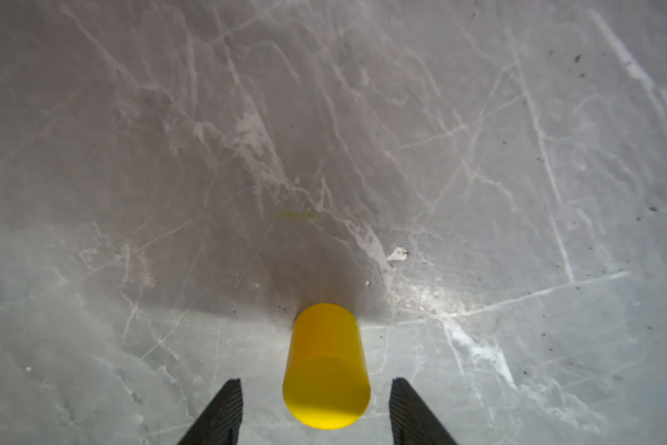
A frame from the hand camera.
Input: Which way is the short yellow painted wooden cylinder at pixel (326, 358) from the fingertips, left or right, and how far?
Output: The horizontal offset in the image from the tool tip to the short yellow painted wooden cylinder at pixel (326, 358) is 0.4 cm to the right.
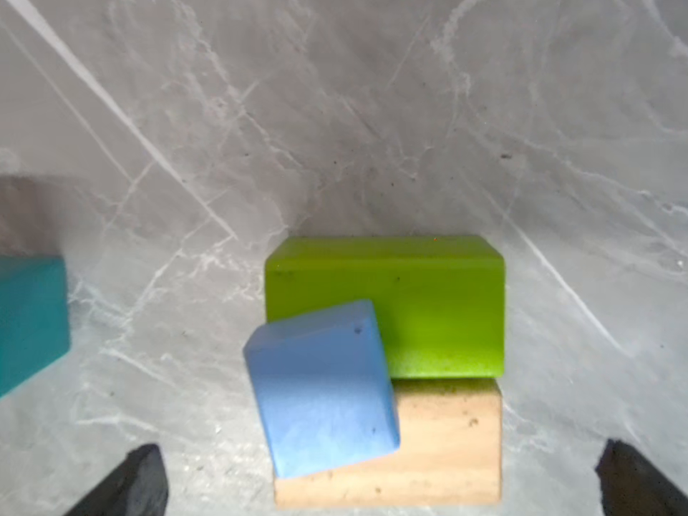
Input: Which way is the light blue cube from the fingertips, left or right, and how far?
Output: The horizontal offset in the image from the tool tip to the light blue cube is 1.3 cm to the left.
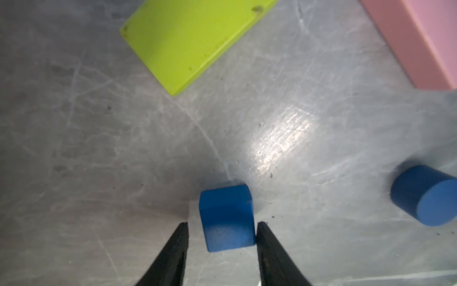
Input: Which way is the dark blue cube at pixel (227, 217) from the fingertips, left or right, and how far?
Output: The horizontal offset in the image from the tool tip to the dark blue cube at pixel (227, 217) is 0.3 cm to the right.
